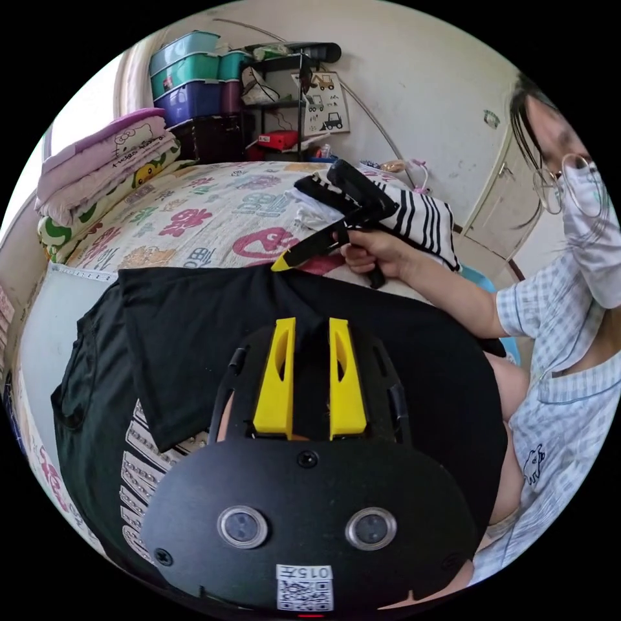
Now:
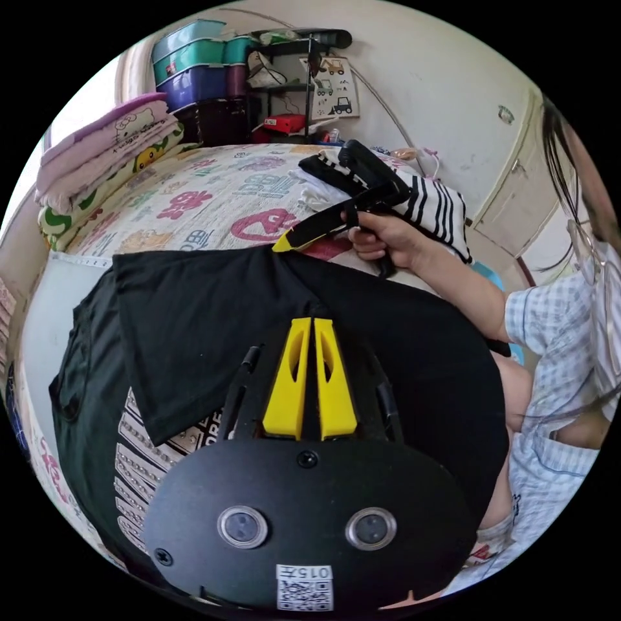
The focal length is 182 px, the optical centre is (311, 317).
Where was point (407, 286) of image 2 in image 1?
[398, 296]
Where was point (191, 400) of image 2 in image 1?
[198, 407]
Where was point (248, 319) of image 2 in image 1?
[251, 332]
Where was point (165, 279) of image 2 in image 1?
[171, 295]
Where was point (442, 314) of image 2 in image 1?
[433, 321]
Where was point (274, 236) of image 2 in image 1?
[273, 253]
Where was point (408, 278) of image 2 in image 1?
[398, 288]
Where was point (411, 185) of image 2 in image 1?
[398, 201]
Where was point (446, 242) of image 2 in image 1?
[434, 252]
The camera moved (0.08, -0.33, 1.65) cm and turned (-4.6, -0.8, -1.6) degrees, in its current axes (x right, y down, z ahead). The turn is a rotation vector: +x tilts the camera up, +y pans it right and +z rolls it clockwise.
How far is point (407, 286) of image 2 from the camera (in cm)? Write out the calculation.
Same point in image 1: (398, 296)
Lens distortion: too large to triangulate
Depth ≈ 24.9 cm
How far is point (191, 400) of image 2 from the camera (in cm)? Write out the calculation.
Same point in image 1: (198, 407)
Lens distortion: too large to triangulate
Depth ≈ 13.9 cm
